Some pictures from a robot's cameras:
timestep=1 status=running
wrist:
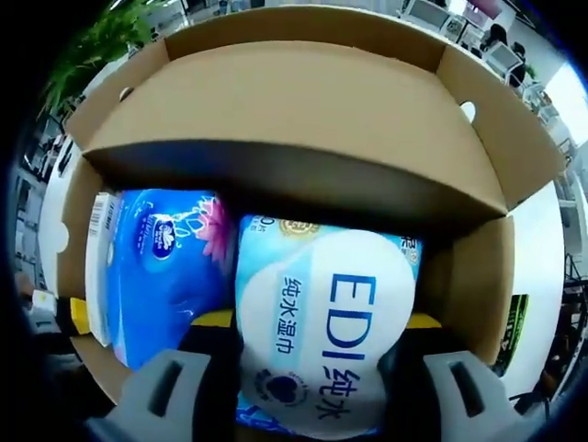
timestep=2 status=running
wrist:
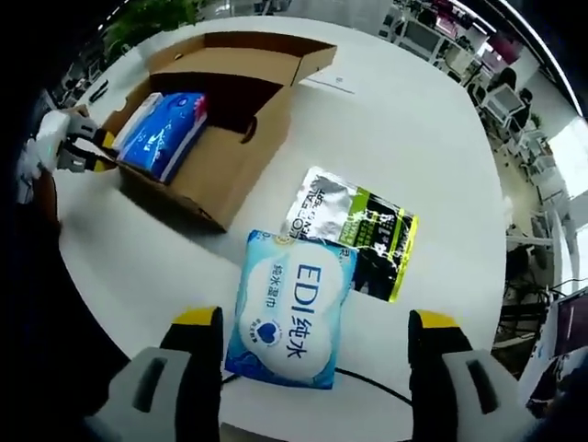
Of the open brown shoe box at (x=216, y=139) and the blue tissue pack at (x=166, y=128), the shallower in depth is the blue tissue pack.
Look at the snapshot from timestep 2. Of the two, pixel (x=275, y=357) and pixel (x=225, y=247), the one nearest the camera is pixel (x=275, y=357).
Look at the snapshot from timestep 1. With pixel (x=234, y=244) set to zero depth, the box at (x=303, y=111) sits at -0.033 m.
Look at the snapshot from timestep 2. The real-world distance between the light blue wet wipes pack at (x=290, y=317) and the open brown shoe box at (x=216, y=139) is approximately 0.253 m.
